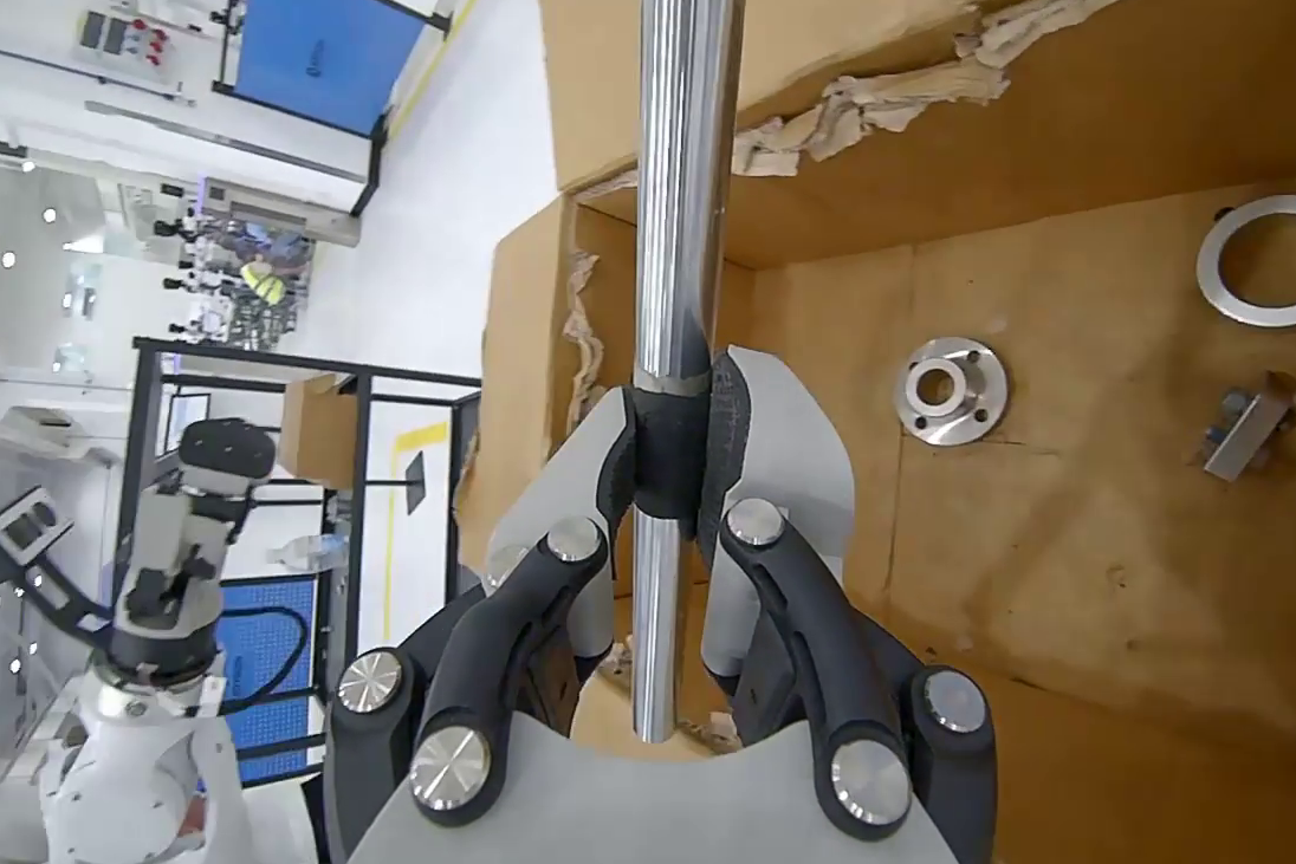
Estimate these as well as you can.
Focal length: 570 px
Suppose the image is cut down the middle and the two halves trade places. Would the round flange then sit in the left-hand half?
=> yes
Which way, right or left, should you tell someone standing behind the camera and facing the same way to turn so the round flange is straight ahead?
=> right
